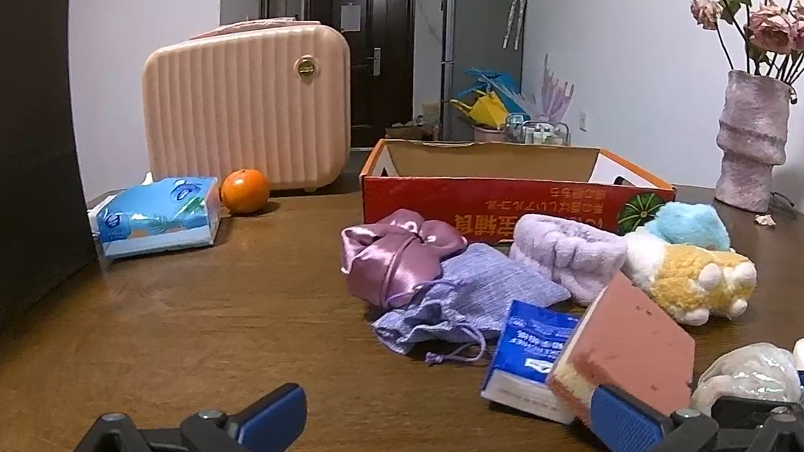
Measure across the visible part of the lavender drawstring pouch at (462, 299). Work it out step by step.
True span ≈ 5.9 cm
Edges: (442, 269), (489, 338)
Span in the image = √((489 − 442)² + (338 − 269)²) = 83 px
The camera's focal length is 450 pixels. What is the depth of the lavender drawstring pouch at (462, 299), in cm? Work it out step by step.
Depth = focal length × true span / span in the image = 450 × 5.9 / 83 = 32.0 cm
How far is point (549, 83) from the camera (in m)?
2.41
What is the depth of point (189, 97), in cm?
50.9
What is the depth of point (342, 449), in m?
0.21
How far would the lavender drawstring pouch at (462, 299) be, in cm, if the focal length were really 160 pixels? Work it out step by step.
Depth = focal length × true span / span in the image = 160 × 5.9 / 83 = 11.4 cm
